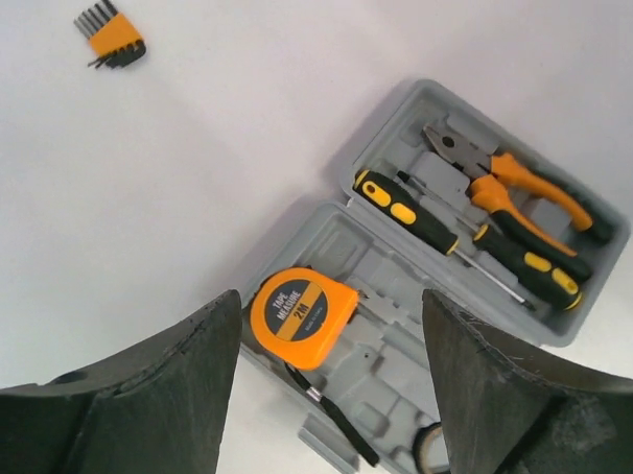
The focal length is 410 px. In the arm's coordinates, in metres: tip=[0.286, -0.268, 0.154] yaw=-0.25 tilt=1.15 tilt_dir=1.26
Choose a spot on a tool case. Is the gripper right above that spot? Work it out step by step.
Tool case: at (374, 373)
Where the gripper would land: (312, 326)
Offset right in the image ≈ 0.043 m
Offset up in the image ≈ -0.028 m
Image right, in the arm's axes = (cos(yaw), sin(yaw)) = (cos(-0.25), sin(-0.25)) = (0.969, -0.247)
Image up, in the arm's axes = (-sin(yaw), cos(yaw)) = (0.247, 0.969)
Move = offset right × image right + offset up × image up = 0.043 × (0.969, -0.247) + (-0.028) × (0.247, 0.969) = (0.035, -0.038) m
New position = tip + move = (0.286, -0.268) + (0.035, -0.038) = (0.321, -0.306) m
Distance to move = √(0.035² + (-0.038)²) = 0.052 m
Lined up (within 0.02 m)? 0.052 ≥ 0.02, so no
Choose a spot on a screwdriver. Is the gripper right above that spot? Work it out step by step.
Screwdriver: at (389, 197)
Where the gripper would land: (312, 326)
Offset right in the image ≈ 0.052 m
Offset up in the image ≈ 0.090 m
Image right, in the arm's axes = (cos(yaw), sin(yaw)) = (cos(-0.25), sin(-0.25)) = (0.969, -0.247)
Image up, in the arm's axes = (-sin(yaw), cos(yaw)) = (0.247, 0.969)
Move = offset right × image right + offset up × image up = 0.052 × (0.969, -0.247) + 0.090 × (0.247, 0.969) = (0.073, 0.074) m
New position = tip + move = (0.286, -0.268) + (0.073, 0.074) = (0.359, -0.194) m
Distance to move = √(0.073² + 0.074²) = 0.104 m
Lined up (within 0.02 m)? 0.104 ≥ 0.02, so no
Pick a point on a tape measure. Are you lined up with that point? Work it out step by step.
Tape measure: at (303, 308)
Where the gripper would land: (312, 326)
Offset right in the image ≈ -0.006 m
Offset up in the image ≈ 0.012 m
Image right, in the arm's axes = (cos(yaw), sin(yaw)) = (cos(-0.25), sin(-0.25)) = (0.969, -0.247)
Image up, in the arm's axes = (-sin(yaw), cos(yaw)) = (0.247, 0.969)
Move = offset right × image right + offset up × image up = -0.006 × (0.969, -0.247) + 0.012 × (0.247, 0.969) = (-0.003, 0.013) m
New position = tip + move = (0.286, -0.268) + (-0.003, 0.013) = (0.283, -0.255) m
Distance to move = √((-0.003)² + 0.013²) = 0.013 m
Lined up (within 0.02 m)? 0.013 < 0.02, so yes
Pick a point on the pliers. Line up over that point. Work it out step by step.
Pliers: at (493, 172)
Where the gripper would land: (312, 326)
Offset right in the image ≈ 0.136 m
Offset up in the image ≈ 0.115 m
Image right, in the arm's axes = (cos(yaw), sin(yaw)) = (cos(-0.25), sin(-0.25)) = (0.969, -0.247)
Image up, in the arm's axes = (-sin(yaw), cos(yaw)) = (0.247, 0.969)
Move = offset right × image right + offset up × image up = 0.136 × (0.969, -0.247) + 0.115 × (0.247, 0.969) = (0.160, 0.078) m
New position = tip + move = (0.286, -0.268) + (0.160, 0.078) = (0.446, -0.190) m
Distance to move = √(0.160² + 0.078²) = 0.178 m
Lined up before moving (within 0.02 m)? 0.178 ≥ 0.02, so no
